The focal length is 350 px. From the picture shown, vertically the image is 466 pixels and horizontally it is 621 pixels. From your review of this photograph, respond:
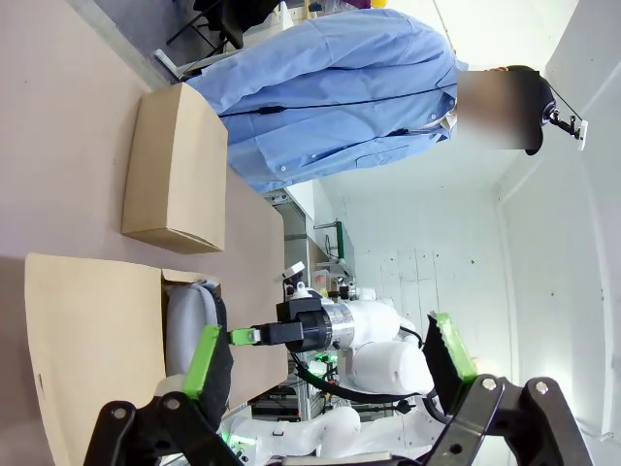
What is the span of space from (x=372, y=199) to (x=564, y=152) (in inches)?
81.65

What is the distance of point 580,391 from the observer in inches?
74.86

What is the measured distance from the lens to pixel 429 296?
335.8 centimetres

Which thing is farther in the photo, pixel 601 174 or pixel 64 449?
pixel 601 174

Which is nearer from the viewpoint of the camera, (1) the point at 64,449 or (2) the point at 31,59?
(1) the point at 64,449

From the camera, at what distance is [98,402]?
0.280 metres

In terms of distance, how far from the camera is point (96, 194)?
41.9 cm

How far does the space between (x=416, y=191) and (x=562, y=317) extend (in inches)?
79.96

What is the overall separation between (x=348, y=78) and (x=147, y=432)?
2.443 ft

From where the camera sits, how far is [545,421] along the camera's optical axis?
66mm

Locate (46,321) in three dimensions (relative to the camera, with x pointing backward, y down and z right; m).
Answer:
(-0.245, 0.075, -0.236)

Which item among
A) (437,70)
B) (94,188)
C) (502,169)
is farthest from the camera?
(502,169)

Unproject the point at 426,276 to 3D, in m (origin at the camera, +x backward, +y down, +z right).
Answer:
(-3.420, 0.385, 1.174)

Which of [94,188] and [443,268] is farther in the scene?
[443,268]

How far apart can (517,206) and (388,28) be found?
3.101 metres

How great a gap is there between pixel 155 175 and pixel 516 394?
1.616 feet

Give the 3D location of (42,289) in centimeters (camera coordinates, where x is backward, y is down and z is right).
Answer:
(-24.7, 4.6, -23.9)

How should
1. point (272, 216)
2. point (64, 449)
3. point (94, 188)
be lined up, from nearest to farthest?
1. point (64, 449)
2. point (94, 188)
3. point (272, 216)

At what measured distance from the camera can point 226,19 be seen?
176.2 centimetres

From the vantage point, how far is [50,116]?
0.332 metres

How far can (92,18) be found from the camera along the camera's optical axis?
39.1cm

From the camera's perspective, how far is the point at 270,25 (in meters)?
2.002

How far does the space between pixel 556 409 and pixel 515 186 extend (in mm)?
3648
